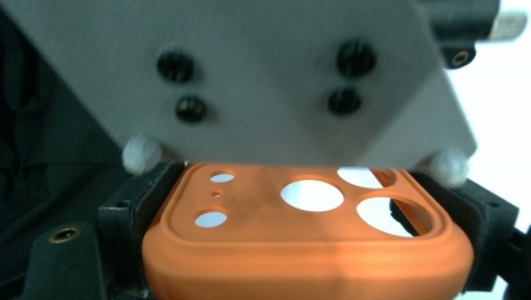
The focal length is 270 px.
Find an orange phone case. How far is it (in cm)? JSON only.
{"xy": [284, 253], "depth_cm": 6.2}
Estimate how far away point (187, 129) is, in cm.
4.0
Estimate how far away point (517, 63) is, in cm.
26.1
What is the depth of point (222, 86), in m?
0.036
